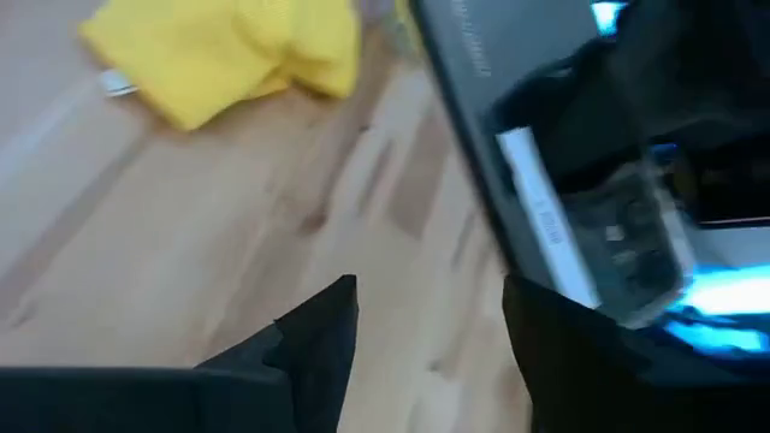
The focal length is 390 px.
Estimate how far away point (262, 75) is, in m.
0.277
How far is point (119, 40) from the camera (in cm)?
23.9
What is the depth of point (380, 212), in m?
0.348
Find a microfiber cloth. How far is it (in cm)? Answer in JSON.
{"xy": [209, 53], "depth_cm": 25.3}
